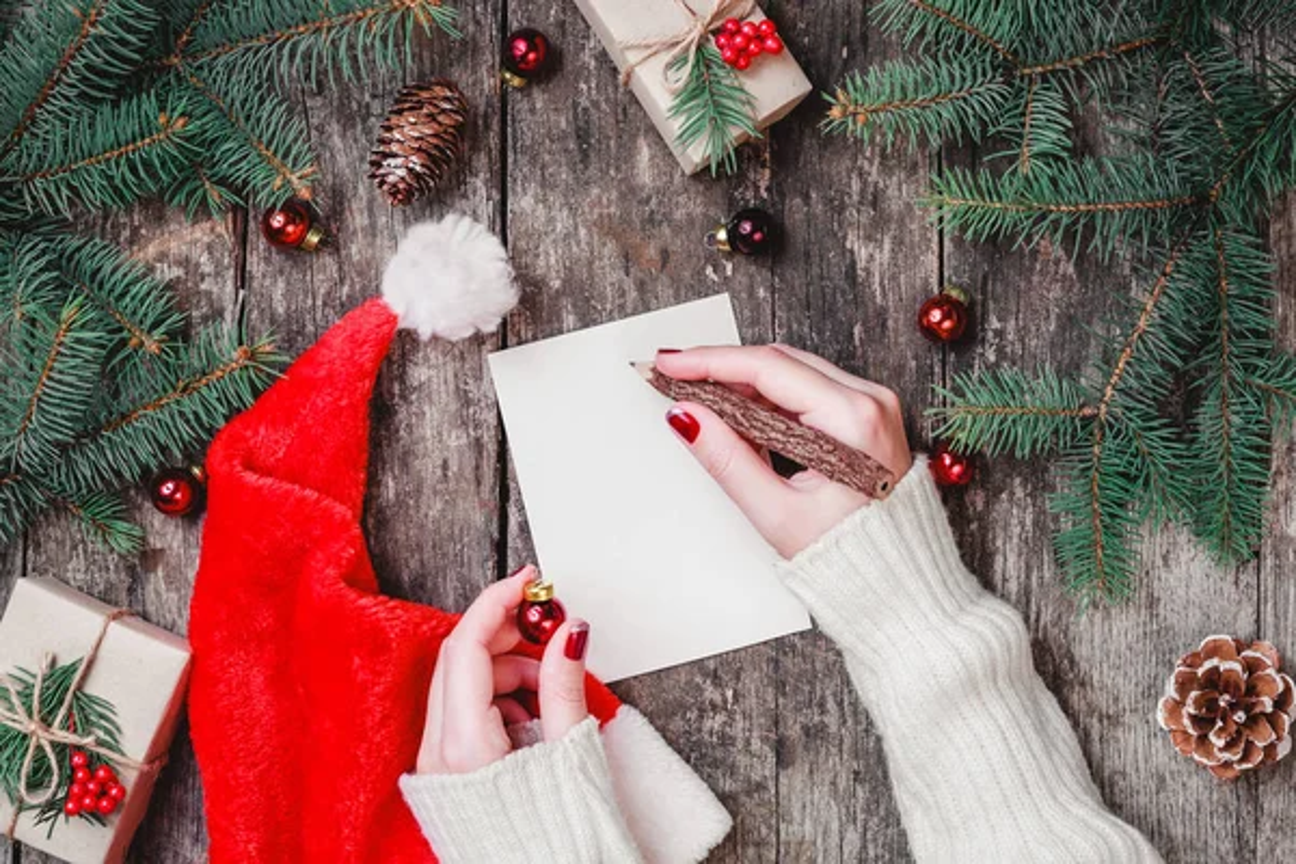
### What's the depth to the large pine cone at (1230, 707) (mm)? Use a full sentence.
The distance between the camera and the large pine cone at (1230, 707) comes out to 917 mm.

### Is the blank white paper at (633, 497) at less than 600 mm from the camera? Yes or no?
no

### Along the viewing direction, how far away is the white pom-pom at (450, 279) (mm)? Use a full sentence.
From the viewpoint of this photo, the white pom-pom at (450, 279) is 916 mm away.

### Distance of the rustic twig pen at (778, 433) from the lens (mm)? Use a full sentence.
Along the camera's viewing axis, the rustic twig pen at (778, 433) is 880 mm out.

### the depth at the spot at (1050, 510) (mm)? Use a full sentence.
The z-distance from the camera to the spot at (1050, 510) is 958 mm.

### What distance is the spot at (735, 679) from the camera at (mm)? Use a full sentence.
The spot at (735, 679) is at a depth of 966 mm.

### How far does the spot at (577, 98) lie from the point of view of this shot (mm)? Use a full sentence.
In this image, the depth of the spot at (577, 98) is roughly 964 mm.

